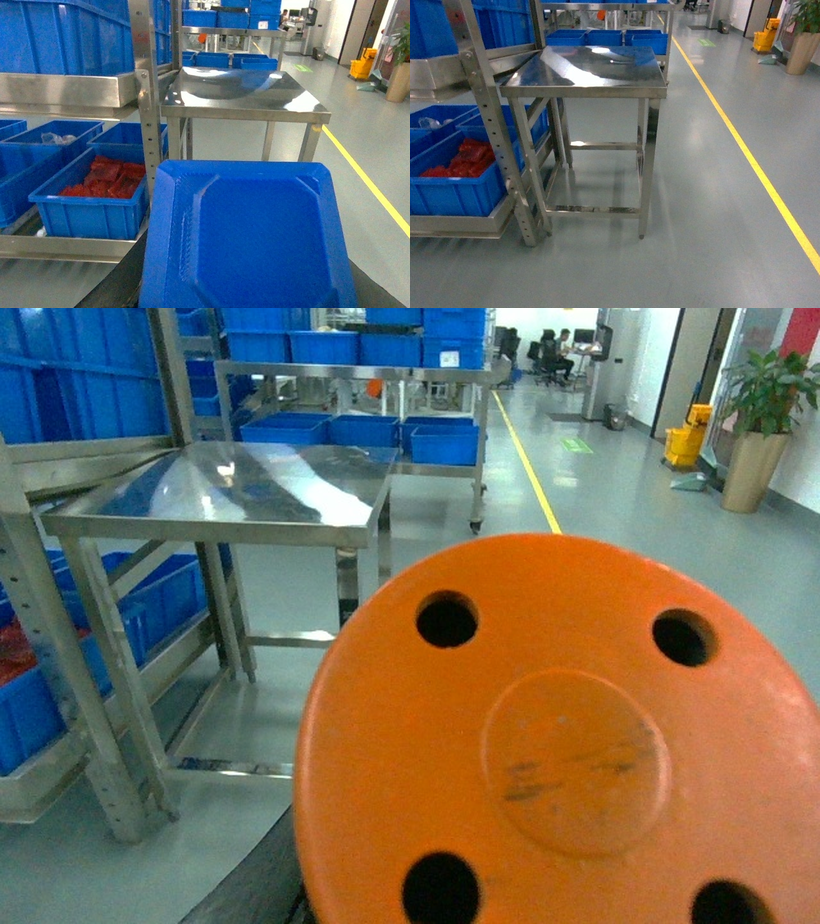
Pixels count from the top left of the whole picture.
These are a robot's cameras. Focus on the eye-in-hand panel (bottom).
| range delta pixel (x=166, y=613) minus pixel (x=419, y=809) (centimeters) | 143.3 |
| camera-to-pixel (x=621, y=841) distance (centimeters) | 6.3 |
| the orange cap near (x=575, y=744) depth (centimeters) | 6.8 |
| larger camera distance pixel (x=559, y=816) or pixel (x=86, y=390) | pixel (x=86, y=390) |
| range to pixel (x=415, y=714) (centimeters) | 7.1 |
